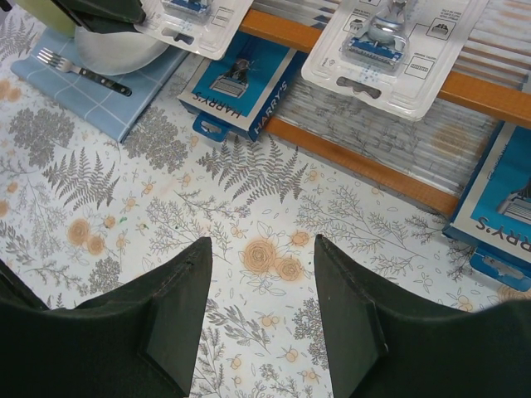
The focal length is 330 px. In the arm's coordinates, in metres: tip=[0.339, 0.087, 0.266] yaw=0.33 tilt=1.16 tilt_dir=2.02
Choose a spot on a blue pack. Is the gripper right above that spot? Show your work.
Blue pack: at (235, 91)
Spot straight below the gripper: (320, 273)
Gap right in the picture ≈ -0.089 m
Gap up in the picture ≈ 0.219 m
Picture right, in the arm's axes = (cos(yaw), sin(yaw)) = (cos(0.33), sin(0.33)) = (0.946, 0.324)
Picture up, in the arm's axes = (-sin(yaw), cos(yaw)) = (-0.324, 0.946)
Move = gap right · picture right + gap up · picture up = -0.089 · (0.946, 0.324) + 0.219 · (-0.324, 0.946) = (-0.155, 0.178) m
Target = tip + move = (0.339, 0.087) + (-0.155, 0.178) = (0.184, 0.265) m
Length of the move = √((-0.155)² + 0.178²) = 0.236 m
Lined up (within 0.02 m)? 0.236 ≥ 0.02, so no
